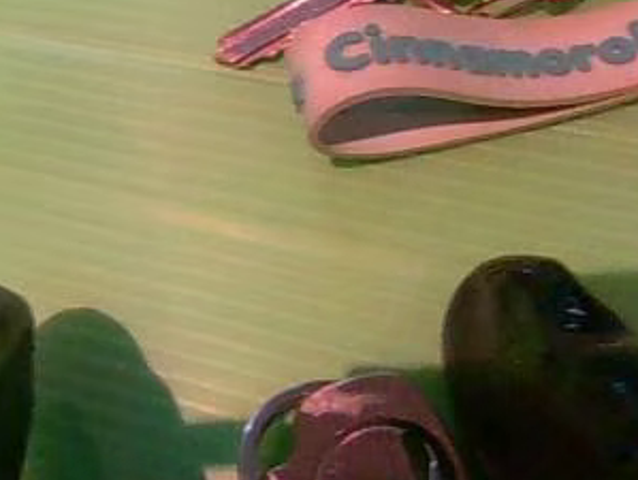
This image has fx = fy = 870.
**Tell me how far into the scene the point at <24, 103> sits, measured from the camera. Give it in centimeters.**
Approximately 13.2 cm

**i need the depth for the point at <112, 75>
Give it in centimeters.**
Approximately 13.2 cm

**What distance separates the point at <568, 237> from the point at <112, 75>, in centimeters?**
Approximately 7.0 cm

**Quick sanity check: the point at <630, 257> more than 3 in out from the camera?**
Yes

